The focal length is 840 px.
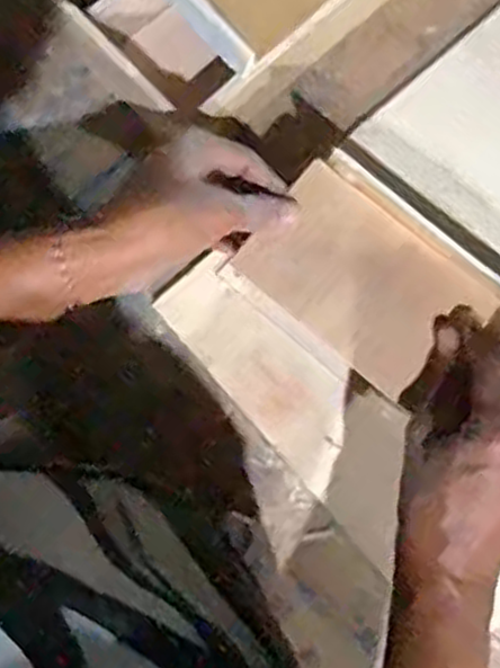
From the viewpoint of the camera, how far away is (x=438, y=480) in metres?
0.381

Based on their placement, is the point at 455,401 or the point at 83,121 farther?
the point at 83,121

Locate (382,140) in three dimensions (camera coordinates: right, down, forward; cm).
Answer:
(8.0, -11.7, 49.5)

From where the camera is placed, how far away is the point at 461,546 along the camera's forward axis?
1.272 ft

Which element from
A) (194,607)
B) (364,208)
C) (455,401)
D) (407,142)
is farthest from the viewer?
(407,142)

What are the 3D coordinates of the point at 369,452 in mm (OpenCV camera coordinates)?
(67, 65, 483)

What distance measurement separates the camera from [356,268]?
16.76 inches

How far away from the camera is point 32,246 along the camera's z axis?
1.194ft

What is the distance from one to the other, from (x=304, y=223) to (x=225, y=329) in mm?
88

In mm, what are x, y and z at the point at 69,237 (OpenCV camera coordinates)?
(-79, -43, 364)

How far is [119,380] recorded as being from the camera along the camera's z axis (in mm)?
477

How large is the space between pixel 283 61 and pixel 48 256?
18.7cm

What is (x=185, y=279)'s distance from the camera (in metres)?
0.481

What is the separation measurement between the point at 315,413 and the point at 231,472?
5.9 cm

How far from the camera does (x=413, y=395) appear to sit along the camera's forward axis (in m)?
0.414

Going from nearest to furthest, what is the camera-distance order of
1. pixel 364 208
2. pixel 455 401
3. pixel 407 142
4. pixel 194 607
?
1. pixel 194 607
2. pixel 455 401
3. pixel 364 208
4. pixel 407 142

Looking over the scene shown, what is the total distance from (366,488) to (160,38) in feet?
0.966

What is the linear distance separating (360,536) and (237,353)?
121 millimetres

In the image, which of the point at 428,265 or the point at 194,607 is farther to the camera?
the point at 428,265

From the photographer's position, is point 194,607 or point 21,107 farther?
point 21,107

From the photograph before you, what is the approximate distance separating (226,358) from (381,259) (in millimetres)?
109

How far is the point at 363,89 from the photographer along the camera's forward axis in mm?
506

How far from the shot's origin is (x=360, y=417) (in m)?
0.482
